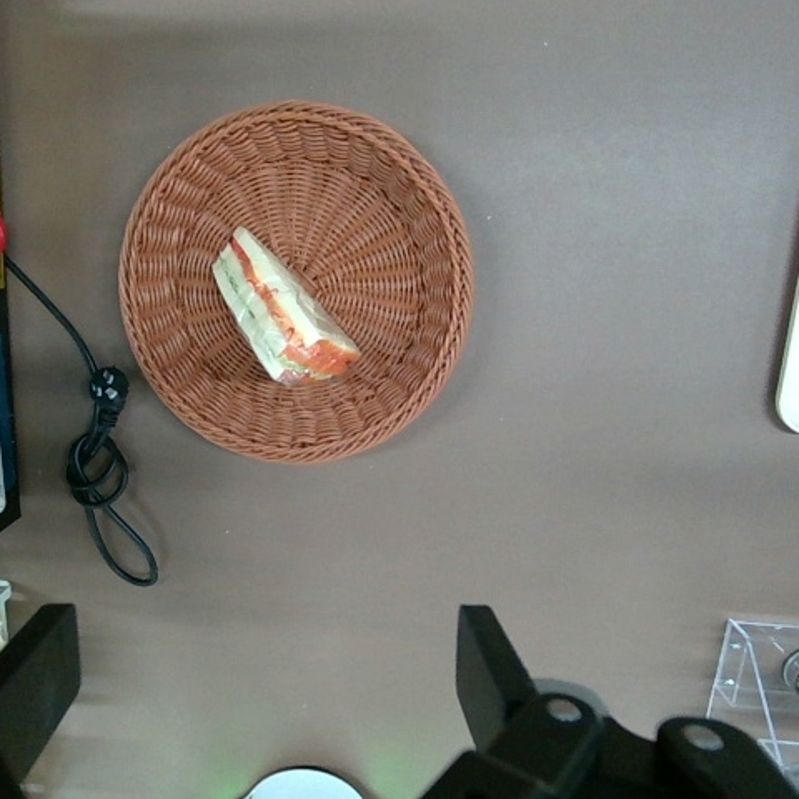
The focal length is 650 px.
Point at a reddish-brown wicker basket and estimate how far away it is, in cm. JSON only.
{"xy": [325, 183], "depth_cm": 54.7}
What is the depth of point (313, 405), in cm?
59.2
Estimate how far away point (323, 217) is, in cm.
55.2
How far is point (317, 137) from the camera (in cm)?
51.7
